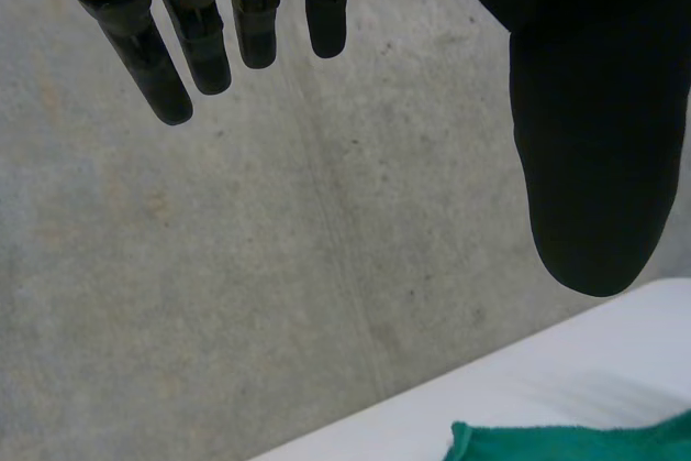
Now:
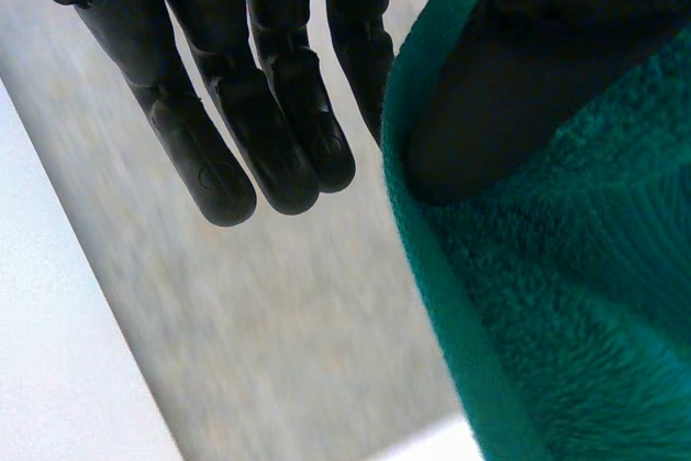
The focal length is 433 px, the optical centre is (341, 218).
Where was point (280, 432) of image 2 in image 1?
[89, 453]
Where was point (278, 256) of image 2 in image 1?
[127, 270]
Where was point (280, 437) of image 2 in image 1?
[88, 458]
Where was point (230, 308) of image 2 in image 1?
[60, 315]
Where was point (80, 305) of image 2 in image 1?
out of view
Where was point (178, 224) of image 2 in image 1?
[18, 217]
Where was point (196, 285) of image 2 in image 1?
[25, 285]
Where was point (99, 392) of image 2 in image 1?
out of view
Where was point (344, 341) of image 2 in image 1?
[178, 364]
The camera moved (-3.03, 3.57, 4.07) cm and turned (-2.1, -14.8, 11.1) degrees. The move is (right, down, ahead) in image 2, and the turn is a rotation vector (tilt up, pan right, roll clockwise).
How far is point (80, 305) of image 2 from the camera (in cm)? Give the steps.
In image 1: out of view, so can't triangulate
Depth: about 57.3 cm
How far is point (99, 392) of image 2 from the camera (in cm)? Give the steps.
In image 1: out of view, so can't triangulate
Depth: about 52.5 cm
